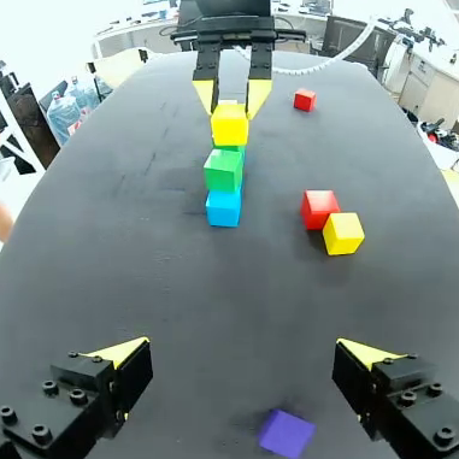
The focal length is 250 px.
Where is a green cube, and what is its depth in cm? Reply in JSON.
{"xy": [223, 169], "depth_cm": 22.3}
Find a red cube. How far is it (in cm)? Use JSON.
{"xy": [319, 202], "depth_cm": 24.1}
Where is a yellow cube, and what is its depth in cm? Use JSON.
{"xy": [343, 233], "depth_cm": 22.2}
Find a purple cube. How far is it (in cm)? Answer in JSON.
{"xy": [284, 436], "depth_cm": 13.8}
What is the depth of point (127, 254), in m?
0.247
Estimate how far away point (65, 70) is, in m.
1.532
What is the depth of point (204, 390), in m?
0.181
